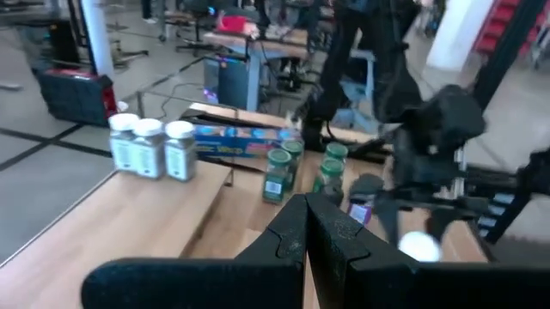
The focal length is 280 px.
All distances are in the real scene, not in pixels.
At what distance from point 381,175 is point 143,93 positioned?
265.9 centimetres

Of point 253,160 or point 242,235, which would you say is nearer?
point 242,235

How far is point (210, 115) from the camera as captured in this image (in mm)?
842

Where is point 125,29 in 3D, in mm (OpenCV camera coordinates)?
(-2502, -2104, 4548)

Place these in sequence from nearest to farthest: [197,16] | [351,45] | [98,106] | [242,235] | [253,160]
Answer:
[242,235]
[351,45]
[253,160]
[98,106]
[197,16]

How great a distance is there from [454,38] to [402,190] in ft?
14.498

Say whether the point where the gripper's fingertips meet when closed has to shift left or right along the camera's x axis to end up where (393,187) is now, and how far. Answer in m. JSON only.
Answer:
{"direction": "right", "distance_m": 0.156}

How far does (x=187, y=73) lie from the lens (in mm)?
3545

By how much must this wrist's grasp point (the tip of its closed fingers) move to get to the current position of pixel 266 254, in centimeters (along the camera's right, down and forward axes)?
(-1.2, 0.2, -4.9)

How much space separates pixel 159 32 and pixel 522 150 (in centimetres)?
524.9

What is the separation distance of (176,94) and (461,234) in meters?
2.918

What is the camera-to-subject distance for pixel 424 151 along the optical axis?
15.01 inches

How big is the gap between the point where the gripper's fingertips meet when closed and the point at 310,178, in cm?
55.9

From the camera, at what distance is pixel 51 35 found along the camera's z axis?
280.4 centimetres

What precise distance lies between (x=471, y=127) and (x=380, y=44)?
0.706ft

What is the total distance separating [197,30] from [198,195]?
4.555 meters

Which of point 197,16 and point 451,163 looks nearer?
point 451,163

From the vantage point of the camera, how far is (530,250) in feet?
4.654

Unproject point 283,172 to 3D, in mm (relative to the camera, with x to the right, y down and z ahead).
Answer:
(12, 29, 532)

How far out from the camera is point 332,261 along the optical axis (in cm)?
7.0

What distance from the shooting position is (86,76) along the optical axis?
2073mm

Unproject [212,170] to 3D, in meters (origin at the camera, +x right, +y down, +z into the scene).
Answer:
(-0.131, 0.027, 0.570)

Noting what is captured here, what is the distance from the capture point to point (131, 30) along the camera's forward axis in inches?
181.05

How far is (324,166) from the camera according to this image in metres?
0.525

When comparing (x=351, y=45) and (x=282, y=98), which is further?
(x=282, y=98)

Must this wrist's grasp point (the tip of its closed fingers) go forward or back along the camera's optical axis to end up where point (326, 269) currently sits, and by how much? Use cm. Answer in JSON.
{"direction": "back", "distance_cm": 3.4}

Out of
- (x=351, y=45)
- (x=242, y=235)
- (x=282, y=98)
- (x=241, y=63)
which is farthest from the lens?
(x=282, y=98)
